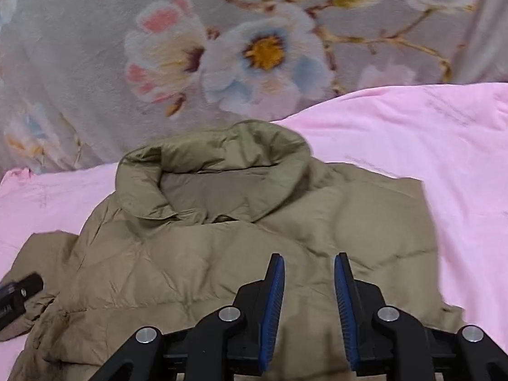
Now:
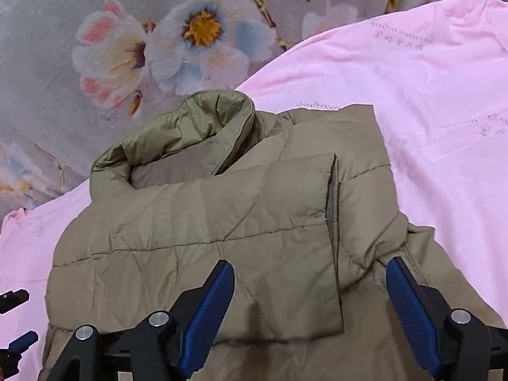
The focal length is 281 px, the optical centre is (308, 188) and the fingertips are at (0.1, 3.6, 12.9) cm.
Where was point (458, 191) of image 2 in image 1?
[484, 276]
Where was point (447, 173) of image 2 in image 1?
[477, 259]
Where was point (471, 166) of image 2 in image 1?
[497, 255]
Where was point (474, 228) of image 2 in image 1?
[492, 311]
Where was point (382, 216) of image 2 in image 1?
[428, 299]
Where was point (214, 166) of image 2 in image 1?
[266, 206]
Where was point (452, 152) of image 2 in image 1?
[484, 240]
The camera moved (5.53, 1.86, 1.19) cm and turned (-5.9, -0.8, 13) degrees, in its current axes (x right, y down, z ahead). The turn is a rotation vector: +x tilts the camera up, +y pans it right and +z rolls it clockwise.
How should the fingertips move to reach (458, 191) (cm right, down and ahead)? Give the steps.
In image 1: (484, 276)
Lens distortion: too large to triangulate
Depth by eye ≈ 19.7 cm
Right of the camera ≈ 11.7 cm
Down from the camera ≈ 0.2 cm
Offset = (right, down, depth) − fingertips = (11.7, 0.2, 19.7) − (0.1, 3.6, 12.9) = (11.6, -3.4, 6.8) cm
Is that point where the fingertips would close? no
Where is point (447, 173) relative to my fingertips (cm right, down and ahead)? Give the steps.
In image 1: (477, 259)
Lens distortion: too large to triangulate
Depth by eye ≈ 21.2 cm
Right of the camera ≈ 11.5 cm
Down from the camera ≈ -1.2 cm
Offset = (right, down, depth) − fingertips = (11.5, -1.2, 21.2) − (0.1, 3.6, 12.9) = (11.4, -4.8, 8.3) cm
Is that point where the fingertips would close? no
